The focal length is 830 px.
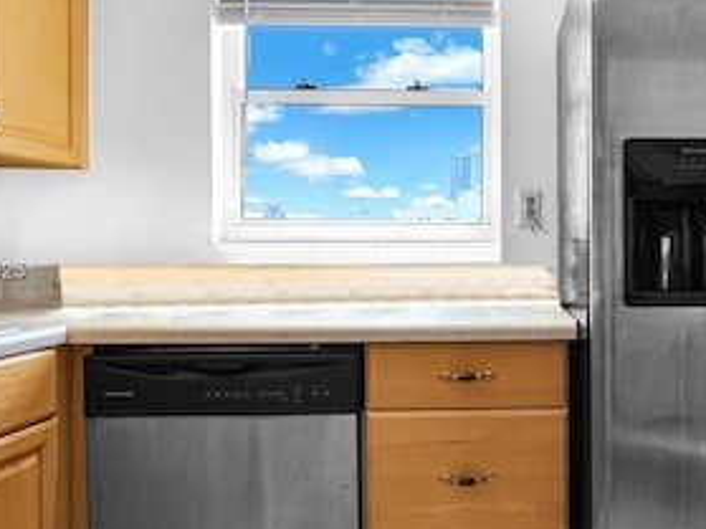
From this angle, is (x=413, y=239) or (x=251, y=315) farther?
(x=413, y=239)

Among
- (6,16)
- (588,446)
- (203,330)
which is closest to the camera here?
(588,446)

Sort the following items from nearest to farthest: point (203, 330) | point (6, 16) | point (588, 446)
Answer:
point (588, 446), point (203, 330), point (6, 16)

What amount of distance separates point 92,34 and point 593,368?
1.94 m

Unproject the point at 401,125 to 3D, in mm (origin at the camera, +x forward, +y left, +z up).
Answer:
(2740, -167, 453)

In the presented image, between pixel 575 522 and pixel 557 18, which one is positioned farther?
pixel 557 18

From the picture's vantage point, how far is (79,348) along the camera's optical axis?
2.02 meters

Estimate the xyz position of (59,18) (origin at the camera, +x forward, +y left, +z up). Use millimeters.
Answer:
(2605, 817, 704)

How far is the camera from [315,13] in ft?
8.87

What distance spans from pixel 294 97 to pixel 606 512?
1714 mm

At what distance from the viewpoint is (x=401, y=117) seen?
274 cm

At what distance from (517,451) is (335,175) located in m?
1.24

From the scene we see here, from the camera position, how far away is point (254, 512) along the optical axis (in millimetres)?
1936

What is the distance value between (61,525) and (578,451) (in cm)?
114

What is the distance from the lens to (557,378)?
1824 mm

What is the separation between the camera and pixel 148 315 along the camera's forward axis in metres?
2.43

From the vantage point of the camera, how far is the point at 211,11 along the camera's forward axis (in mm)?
2742

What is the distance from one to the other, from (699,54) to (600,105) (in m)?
0.21

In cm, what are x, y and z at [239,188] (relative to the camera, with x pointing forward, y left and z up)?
(281, 35, 24)

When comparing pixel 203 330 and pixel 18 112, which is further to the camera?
pixel 18 112

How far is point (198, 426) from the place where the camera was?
1.95 m

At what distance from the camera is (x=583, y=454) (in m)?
1.77

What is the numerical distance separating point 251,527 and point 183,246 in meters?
1.07
